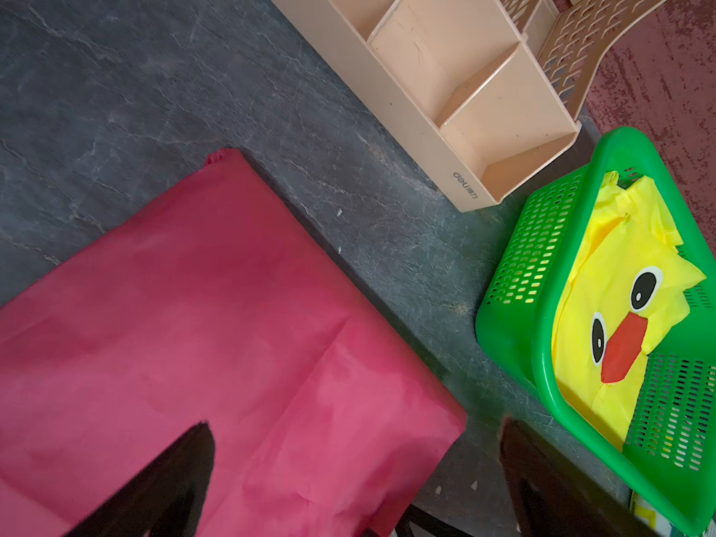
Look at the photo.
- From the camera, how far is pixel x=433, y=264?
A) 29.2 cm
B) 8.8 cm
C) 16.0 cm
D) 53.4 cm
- A
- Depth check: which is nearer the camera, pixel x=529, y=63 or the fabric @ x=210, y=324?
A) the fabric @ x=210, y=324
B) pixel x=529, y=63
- A
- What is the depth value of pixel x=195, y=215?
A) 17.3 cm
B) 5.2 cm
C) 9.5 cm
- A
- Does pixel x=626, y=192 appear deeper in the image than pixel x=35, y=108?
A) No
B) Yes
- B
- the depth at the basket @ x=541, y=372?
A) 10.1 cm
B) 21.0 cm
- B
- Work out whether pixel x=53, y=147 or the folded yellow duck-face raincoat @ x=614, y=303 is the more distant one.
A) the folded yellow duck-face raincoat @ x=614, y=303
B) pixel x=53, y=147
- A
